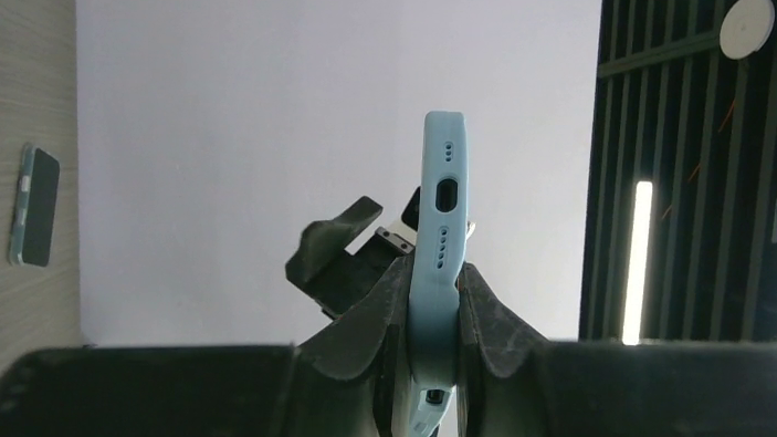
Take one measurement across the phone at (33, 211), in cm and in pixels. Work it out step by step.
Real size ≈ 14.7 cm
Opposite edges: (28, 263), (41, 148)
Apparent size = √((41 − 28)² + (263 − 148)²) = 116 px
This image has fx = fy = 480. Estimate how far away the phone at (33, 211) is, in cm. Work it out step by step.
Depth = focal length × real size ÷ apparent size = 480 × 14.7 ÷ 116 = 60.8 cm
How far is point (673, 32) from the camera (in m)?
2.341
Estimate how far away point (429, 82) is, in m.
0.894
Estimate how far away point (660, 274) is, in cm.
246.9
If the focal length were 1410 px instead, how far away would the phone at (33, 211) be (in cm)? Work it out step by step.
Depth = focal length × real size ÷ apparent size = 1410 × 14.7 ÷ 116 = 178.7 cm
